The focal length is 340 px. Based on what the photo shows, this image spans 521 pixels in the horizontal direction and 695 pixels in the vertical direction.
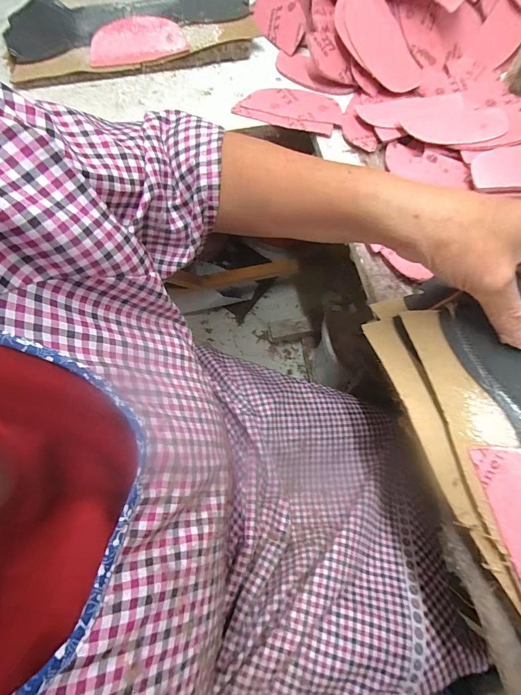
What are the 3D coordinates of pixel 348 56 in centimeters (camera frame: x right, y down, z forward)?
(11.7, -38.8, 42.4)

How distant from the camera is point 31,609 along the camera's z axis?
174mm

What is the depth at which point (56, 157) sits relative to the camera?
178 mm

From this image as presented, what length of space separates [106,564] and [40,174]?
21.3 centimetres

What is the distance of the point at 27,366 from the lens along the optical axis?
0.184 metres

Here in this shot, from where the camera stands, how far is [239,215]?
28.0 centimetres

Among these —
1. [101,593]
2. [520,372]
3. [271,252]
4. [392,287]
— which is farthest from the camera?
[271,252]

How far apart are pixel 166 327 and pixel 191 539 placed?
0.158 m

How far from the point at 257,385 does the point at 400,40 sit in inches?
20.73

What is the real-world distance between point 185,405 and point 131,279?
10.3 cm

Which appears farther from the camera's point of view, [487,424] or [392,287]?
[392,287]

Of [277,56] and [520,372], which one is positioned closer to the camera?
[520,372]

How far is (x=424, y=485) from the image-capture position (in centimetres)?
51.8

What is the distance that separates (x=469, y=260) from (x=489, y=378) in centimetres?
9.5

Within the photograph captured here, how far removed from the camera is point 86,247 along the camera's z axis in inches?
7.63

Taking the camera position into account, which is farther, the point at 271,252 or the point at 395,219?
the point at 271,252

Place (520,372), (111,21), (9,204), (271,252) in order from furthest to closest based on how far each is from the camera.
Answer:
(271,252) > (111,21) > (520,372) > (9,204)

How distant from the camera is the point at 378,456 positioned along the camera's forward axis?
0.543 meters

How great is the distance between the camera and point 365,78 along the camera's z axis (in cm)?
43.6

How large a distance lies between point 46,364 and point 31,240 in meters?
0.068

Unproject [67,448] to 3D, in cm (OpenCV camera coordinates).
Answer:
(-11.0, 5.7, 19.7)

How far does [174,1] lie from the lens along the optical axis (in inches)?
17.86

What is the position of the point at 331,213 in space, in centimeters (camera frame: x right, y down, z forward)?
(5.1, -9.7, 23.7)
